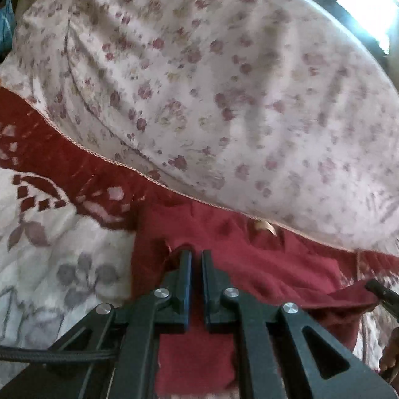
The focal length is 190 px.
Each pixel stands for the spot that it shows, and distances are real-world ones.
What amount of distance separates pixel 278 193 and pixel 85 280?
13.98 inches

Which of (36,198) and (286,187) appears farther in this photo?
(286,187)

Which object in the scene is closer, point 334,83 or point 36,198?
point 36,198

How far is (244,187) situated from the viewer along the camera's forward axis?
34.7 centimetres

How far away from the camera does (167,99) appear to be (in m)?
0.288

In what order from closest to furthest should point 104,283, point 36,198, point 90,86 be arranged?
point 104,283, point 36,198, point 90,86

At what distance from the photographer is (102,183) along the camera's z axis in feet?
0.903

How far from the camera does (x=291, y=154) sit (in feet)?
1.082

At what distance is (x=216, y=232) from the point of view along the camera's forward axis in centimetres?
26.7

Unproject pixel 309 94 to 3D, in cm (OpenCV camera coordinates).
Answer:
(22.1, -21.2, 28.8)

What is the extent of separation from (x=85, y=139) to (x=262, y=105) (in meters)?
0.330

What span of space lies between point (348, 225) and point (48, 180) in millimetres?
687

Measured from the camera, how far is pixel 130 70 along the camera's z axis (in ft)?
0.874

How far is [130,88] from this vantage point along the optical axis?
27.2 centimetres

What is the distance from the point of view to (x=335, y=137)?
33.2 cm

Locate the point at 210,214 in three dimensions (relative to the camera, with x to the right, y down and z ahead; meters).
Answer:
(0.018, 0.025, 0.308)

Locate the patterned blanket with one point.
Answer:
[30,246]

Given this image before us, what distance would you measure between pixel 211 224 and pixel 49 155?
0.306 meters
